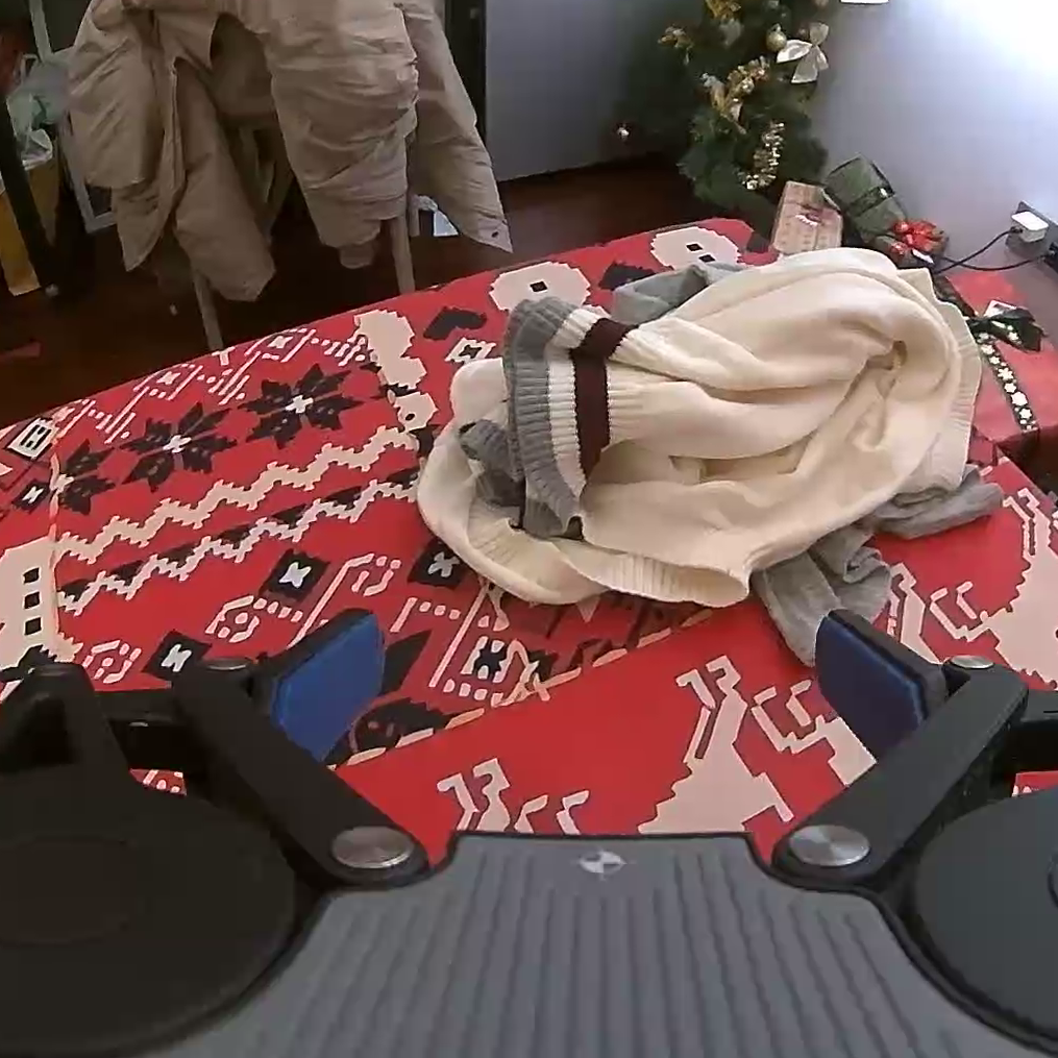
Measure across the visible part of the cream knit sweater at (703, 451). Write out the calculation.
Physical size ≈ 13.9 cm
Edges: (670, 314), (739, 600)
Size in the image = √((739 − 670)² + (600 − 314)²) = 294 px
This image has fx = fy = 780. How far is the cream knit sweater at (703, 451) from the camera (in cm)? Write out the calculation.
Depth = focal length × physical size ÷ size in the image = 780 × 13.9 ÷ 294 = 36.9 cm
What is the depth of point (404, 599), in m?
0.354
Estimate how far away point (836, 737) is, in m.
0.313
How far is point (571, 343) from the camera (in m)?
0.352
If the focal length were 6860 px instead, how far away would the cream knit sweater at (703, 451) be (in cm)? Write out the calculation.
Depth = focal length × physical size ÷ size in the image = 6860 × 13.9 ÷ 294 = 324.3 cm
